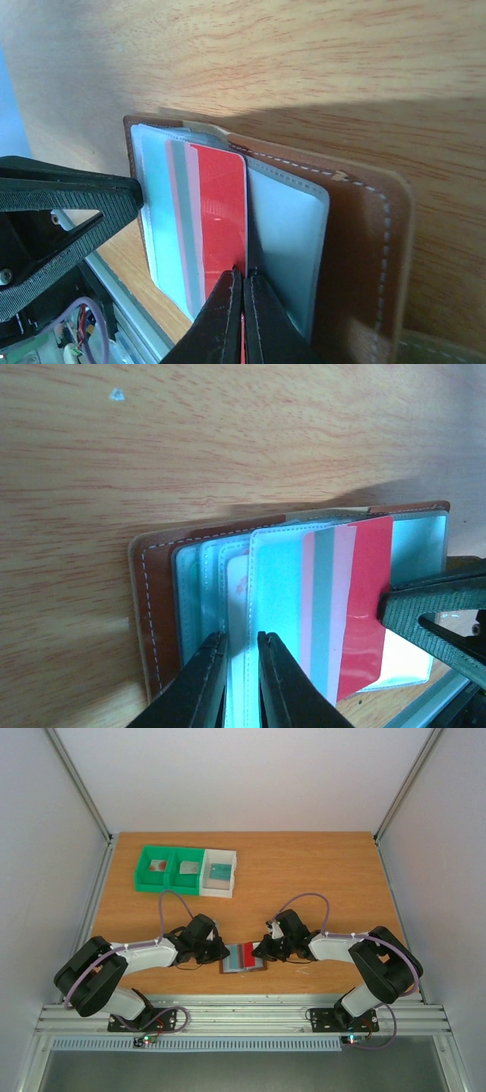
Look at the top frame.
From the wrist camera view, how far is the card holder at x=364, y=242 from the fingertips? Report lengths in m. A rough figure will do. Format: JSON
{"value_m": 0.04}
